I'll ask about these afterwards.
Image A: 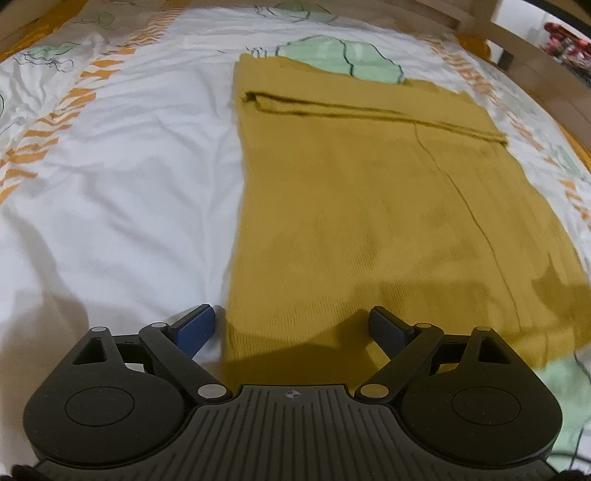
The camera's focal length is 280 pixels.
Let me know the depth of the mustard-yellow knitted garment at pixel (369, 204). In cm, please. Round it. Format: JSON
{"answer_cm": 19}

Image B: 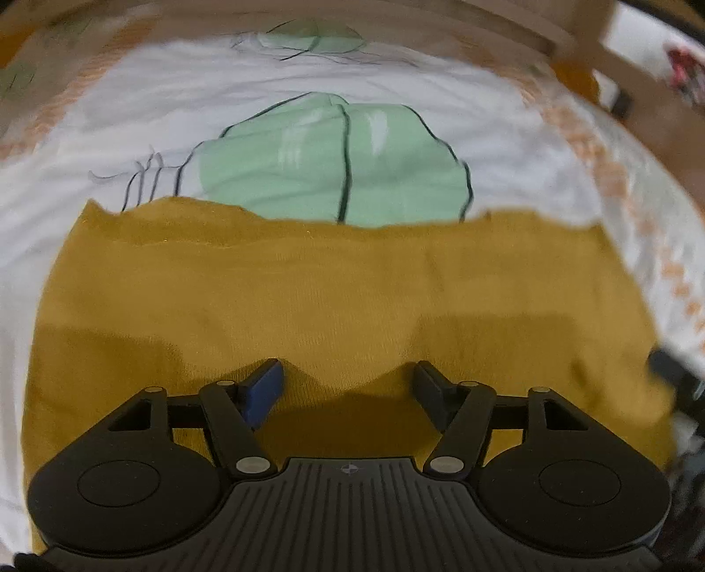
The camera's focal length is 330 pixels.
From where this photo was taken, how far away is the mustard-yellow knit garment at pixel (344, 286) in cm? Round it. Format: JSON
{"answer_cm": 17}

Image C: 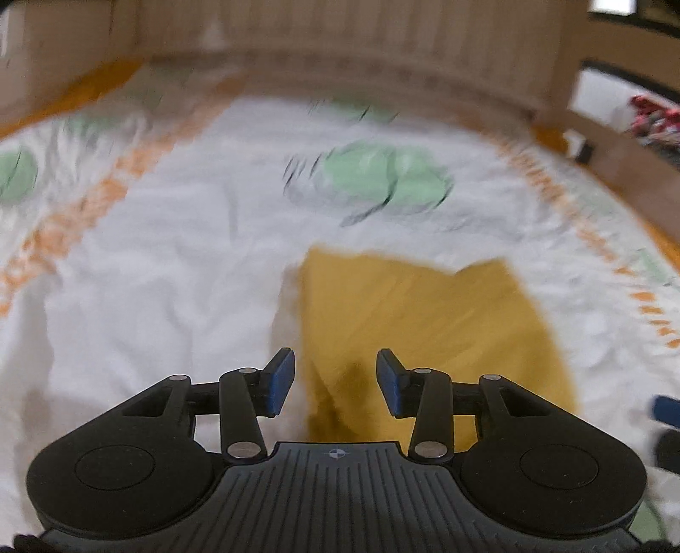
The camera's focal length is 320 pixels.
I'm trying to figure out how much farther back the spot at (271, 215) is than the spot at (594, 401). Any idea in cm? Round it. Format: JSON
{"answer_cm": 17}

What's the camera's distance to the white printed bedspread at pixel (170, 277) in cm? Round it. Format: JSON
{"answer_cm": 25}

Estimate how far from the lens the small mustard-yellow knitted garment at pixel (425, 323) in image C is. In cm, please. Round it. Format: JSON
{"answer_cm": 21}

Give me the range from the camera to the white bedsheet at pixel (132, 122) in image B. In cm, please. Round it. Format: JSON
{"answer_cm": 24}

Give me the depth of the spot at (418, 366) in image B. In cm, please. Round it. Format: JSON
{"answer_cm": 13}

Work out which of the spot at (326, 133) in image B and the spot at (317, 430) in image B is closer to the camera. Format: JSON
{"answer": "spot at (317, 430) in image B"}

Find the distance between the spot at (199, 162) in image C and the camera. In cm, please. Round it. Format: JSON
{"answer_cm": 44}

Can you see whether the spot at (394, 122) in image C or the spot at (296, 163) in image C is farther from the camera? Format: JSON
{"answer": "spot at (394, 122) in image C"}

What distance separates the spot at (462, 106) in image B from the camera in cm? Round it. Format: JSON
{"answer_cm": 36}

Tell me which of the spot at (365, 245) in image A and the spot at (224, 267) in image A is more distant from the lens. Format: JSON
{"answer": "spot at (365, 245) in image A"}

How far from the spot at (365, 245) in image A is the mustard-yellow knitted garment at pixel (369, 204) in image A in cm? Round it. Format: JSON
{"answer_cm": 4}

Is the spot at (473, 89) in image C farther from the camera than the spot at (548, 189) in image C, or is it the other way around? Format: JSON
{"answer": "spot at (473, 89) in image C"}

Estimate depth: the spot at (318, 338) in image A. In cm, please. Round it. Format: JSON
{"answer_cm": 13}

